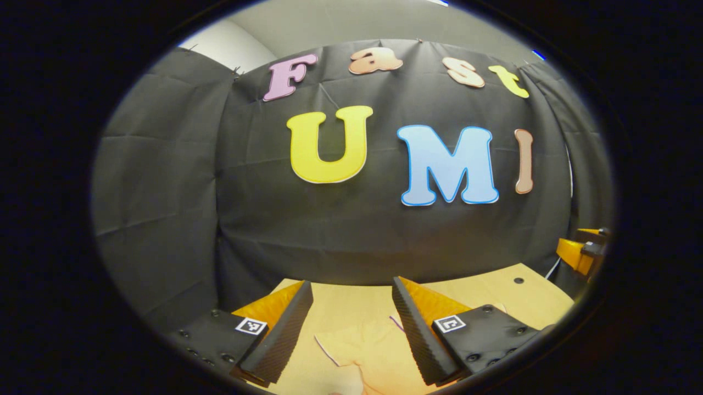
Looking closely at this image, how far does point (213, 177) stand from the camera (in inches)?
29.97

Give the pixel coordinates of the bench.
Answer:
(494, 291)

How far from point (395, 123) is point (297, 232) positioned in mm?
644

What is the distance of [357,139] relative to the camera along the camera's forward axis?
651mm

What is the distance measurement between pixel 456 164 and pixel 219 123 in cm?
128.1

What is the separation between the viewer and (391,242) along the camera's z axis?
2.086ft

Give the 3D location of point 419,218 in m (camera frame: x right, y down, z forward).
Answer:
(0.257, 0.074, 0.618)

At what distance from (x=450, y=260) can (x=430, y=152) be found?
50.3 centimetres

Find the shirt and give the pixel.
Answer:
(374, 350)

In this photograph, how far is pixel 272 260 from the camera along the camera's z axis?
71.9 centimetres

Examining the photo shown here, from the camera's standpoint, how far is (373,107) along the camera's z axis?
0.650 meters

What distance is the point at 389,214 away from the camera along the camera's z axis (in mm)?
637

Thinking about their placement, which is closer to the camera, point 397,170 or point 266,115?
point 397,170

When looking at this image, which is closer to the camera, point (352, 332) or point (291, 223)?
point (352, 332)

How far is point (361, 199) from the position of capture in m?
0.649

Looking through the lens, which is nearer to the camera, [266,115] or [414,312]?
[414,312]

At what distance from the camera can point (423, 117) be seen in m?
0.606

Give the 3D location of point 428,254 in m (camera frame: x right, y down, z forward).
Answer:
(0.304, 0.238, 0.619)

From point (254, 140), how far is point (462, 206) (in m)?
0.987
